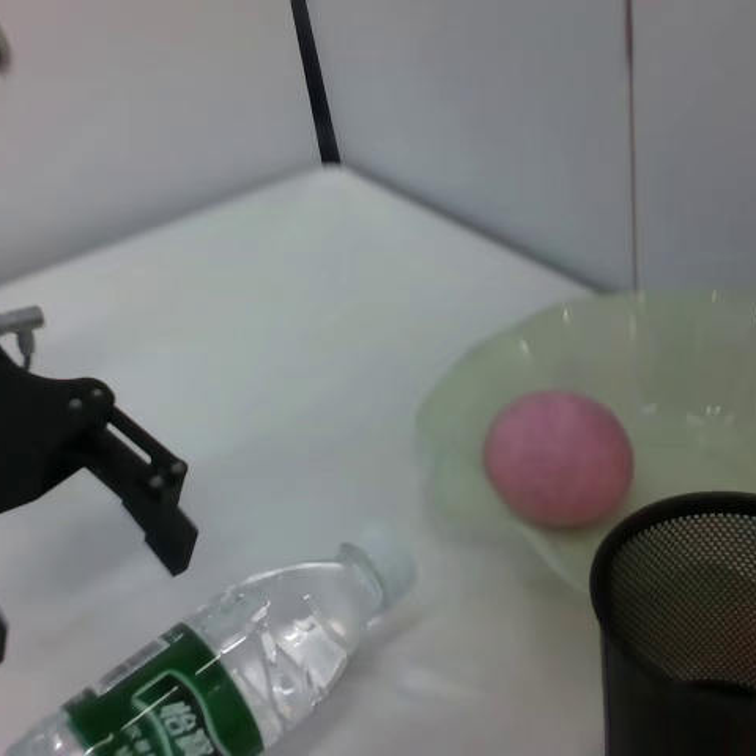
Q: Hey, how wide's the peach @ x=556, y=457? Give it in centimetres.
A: approx. 6.6 centimetres
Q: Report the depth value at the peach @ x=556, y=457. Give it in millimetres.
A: approx. 422 millimetres
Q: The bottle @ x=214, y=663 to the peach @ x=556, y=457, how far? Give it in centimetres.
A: approx. 17.3 centimetres
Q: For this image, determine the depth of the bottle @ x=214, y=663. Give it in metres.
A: approx. 0.357 metres
